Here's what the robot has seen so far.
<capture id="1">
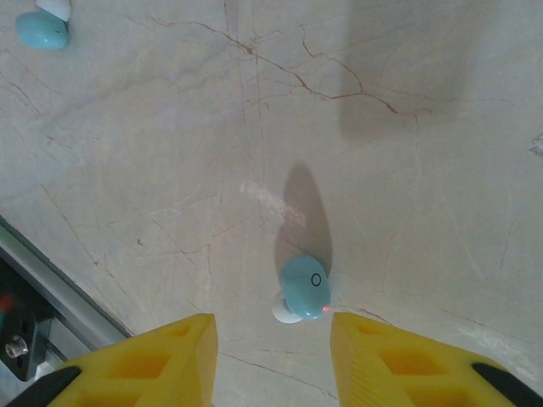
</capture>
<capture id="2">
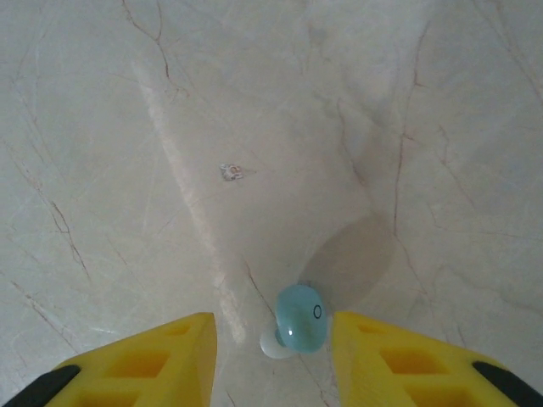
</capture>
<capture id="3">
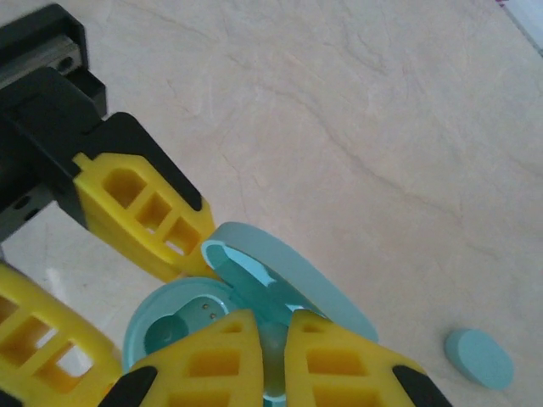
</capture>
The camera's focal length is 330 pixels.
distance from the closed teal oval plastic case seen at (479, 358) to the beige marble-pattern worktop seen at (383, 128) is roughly 10 inches
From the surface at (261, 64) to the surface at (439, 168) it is 10 inches.
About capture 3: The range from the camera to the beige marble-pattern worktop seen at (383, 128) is 16 inches.
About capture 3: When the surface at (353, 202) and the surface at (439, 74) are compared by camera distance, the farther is the surface at (439, 74).
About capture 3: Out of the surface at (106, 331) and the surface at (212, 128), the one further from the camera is the surface at (212, 128).
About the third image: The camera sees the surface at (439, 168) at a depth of 16 inches.
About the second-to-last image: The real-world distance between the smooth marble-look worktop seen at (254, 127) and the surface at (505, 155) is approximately 3 inches.
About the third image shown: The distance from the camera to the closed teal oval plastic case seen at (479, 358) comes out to 12 inches.
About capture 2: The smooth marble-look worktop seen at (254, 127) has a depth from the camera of 4 inches.
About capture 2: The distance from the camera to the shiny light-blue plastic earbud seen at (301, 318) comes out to 4 inches.
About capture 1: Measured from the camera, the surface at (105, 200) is 6 inches away.
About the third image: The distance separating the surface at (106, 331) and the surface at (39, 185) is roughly 9 inches.
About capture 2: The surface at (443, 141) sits 4 inches from the camera.
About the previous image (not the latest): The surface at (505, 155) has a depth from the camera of 4 inches.
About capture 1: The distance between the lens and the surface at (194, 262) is 6 inches.
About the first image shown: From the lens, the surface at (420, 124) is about 4 inches away.
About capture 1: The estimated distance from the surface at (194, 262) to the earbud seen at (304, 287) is 2 inches.
